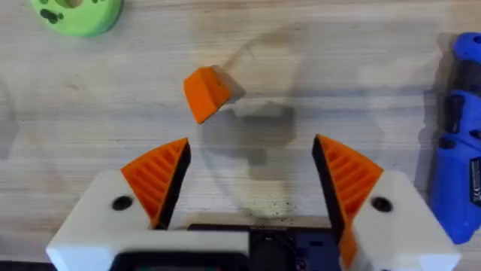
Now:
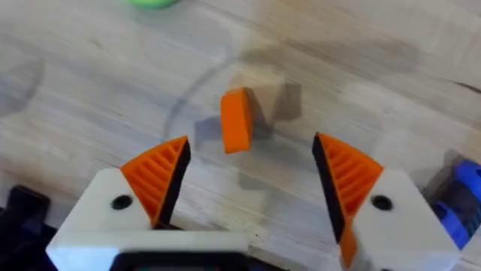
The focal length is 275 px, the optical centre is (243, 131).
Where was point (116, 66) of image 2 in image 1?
[95, 99]
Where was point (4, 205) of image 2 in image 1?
hidden
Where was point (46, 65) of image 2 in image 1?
[42, 123]
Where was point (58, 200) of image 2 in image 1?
hidden
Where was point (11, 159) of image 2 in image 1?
[51, 217]
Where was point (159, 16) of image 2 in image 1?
[110, 38]
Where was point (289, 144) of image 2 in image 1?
[276, 101]
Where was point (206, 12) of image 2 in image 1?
[146, 15]
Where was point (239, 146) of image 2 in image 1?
[205, 112]
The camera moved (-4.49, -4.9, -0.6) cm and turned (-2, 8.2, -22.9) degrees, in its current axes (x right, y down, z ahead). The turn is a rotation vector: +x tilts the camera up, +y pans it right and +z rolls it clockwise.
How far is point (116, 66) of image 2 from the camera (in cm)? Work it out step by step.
In image 1: (95, 99)
Lens distortion: small
With the camera's turn undone = (95, 99) rotated by (2, -8.2, 22.9) degrees = (69, 17)
Shift in y = 17 - 66 = -49 px
Pixels from centre = 17 - 131 = -114 px
Depth = (focal length * move down - pixels from centre * move ahead) / shift = (275 * (-4.9) - (-114) * (-0.6)) / (-49) = (-1347.5 - 68.4) / (-49) = -1415.9 / (-49) = 28.9 cm
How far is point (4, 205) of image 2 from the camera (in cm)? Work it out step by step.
In image 1: hidden, so can't triangulate
Estimated depth ~ 34.0 cm
